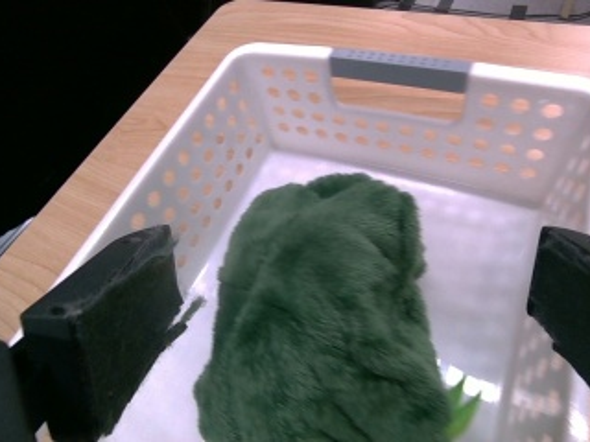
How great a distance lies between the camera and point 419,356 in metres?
0.145

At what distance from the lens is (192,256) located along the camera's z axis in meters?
0.255

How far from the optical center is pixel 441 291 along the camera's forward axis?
21.9 cm

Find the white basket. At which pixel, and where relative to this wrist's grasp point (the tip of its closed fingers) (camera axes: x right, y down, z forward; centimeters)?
[519, 139], offset (10.5, -5.3, 9.6)

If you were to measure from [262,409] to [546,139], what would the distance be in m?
0.187

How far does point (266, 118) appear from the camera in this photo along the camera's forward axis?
282mm

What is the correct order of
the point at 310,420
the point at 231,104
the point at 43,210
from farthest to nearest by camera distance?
1. the point at 43,210
2. the point at 231,104
3. the point at 310,420

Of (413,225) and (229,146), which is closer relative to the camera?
(413,225)

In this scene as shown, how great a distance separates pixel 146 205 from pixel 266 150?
10.6 centimetres

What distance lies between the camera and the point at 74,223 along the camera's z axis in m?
0.321

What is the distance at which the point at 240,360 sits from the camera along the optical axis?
0.490ft

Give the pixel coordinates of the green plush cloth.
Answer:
(327, 304)

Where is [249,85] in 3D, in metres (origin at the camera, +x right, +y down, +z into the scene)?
(-0.029, -0.087, 0.260)

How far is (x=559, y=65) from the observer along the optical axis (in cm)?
28.2

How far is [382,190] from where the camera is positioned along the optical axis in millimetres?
172

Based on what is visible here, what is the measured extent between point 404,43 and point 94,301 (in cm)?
33.7

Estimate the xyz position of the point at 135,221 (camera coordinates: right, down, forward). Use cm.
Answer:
(-8.2, 0.0, 21.2)

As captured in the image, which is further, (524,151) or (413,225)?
(524,151)
